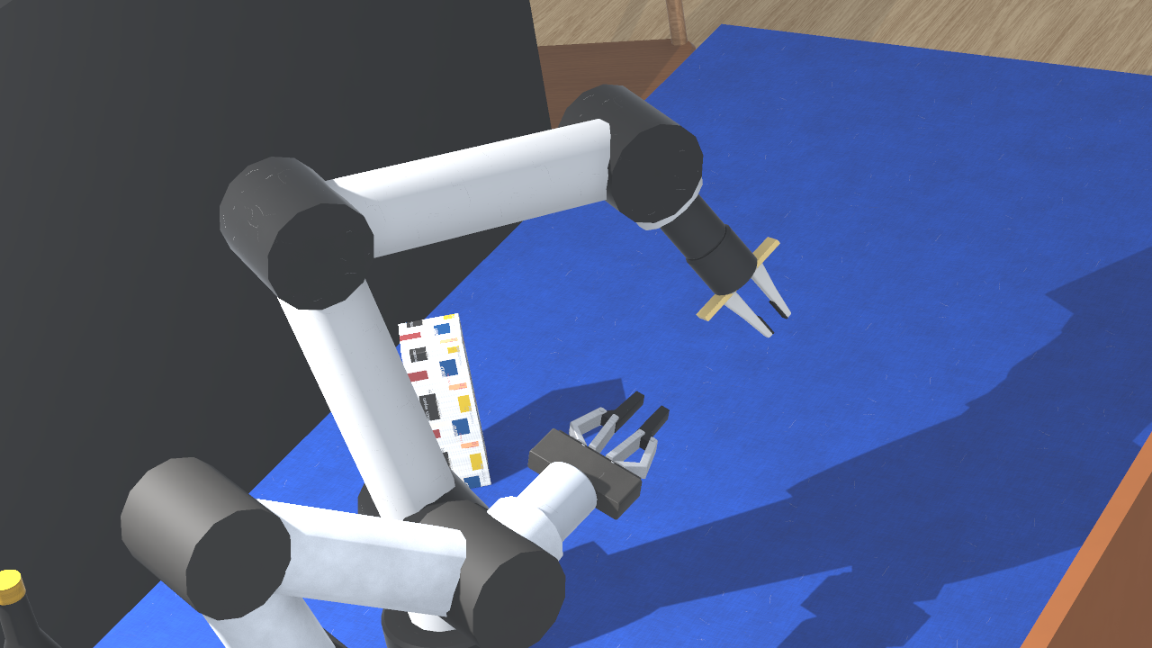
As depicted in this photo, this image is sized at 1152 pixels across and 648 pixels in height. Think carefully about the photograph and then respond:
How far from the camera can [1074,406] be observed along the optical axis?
2.867 meters

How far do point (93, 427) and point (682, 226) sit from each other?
3.079ft

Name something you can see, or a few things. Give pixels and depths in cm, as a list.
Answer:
- box (446, 393): 283.2 cm

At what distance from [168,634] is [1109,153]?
1343mm

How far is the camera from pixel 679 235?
8.693 feet

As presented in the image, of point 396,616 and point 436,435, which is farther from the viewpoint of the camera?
point 436,435

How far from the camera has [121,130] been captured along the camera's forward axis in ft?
10.428

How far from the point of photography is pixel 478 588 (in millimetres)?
2319

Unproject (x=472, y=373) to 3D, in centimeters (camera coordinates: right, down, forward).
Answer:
(-12.2, 5.8, 309.8)

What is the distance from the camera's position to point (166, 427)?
10.994ft

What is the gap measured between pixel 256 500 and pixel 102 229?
996 mm

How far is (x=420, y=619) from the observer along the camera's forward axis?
2.643 meters

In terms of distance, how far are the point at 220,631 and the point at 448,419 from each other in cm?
59.3

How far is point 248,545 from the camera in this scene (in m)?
2.235

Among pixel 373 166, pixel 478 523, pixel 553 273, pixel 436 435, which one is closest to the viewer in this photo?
pixel 478 523

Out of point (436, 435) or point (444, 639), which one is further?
point (436, 435)

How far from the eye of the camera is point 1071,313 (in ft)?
9.905

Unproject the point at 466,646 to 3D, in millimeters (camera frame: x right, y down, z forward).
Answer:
(-109, 322, 2621)
